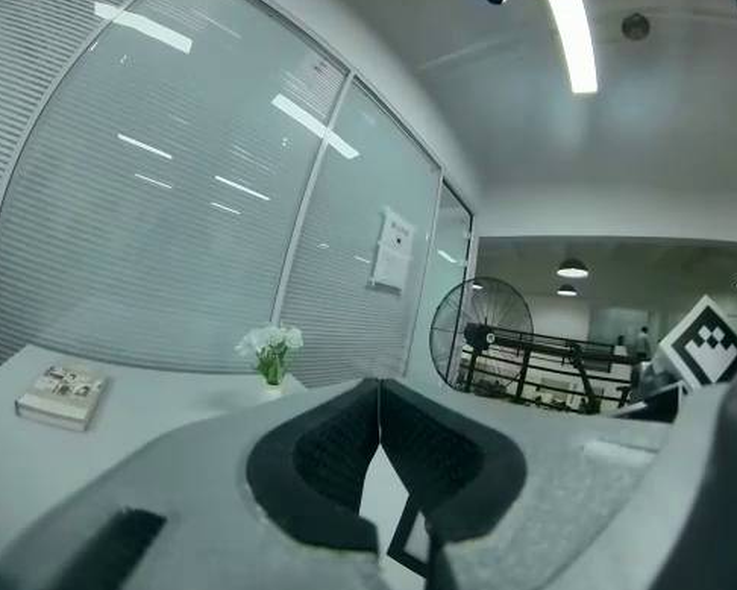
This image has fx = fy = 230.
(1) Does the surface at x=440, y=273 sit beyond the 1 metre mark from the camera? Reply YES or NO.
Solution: YES
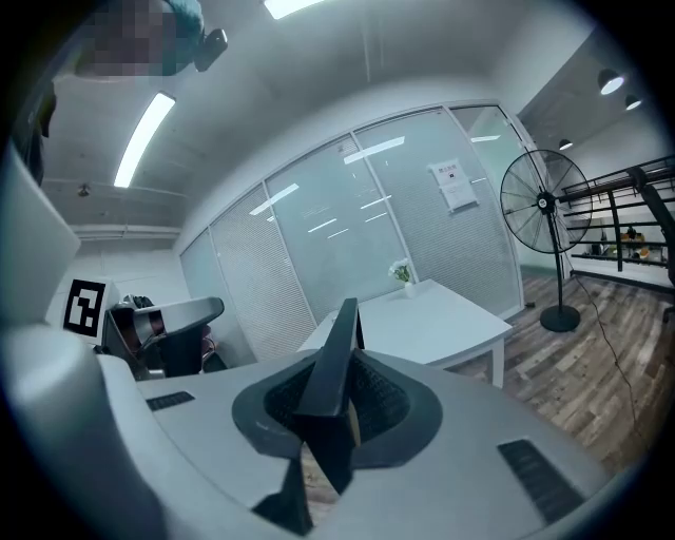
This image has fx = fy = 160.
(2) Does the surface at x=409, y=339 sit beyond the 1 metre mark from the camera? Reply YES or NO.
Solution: NO
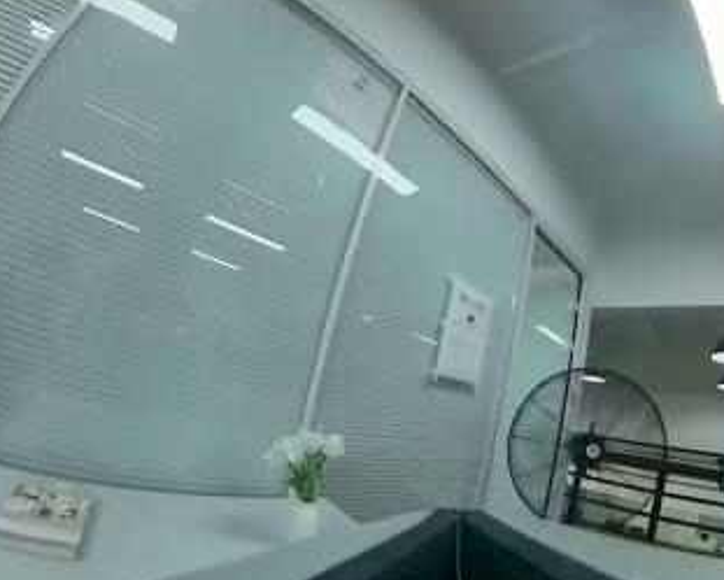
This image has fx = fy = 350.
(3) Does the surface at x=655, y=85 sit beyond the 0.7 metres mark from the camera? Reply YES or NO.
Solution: YES
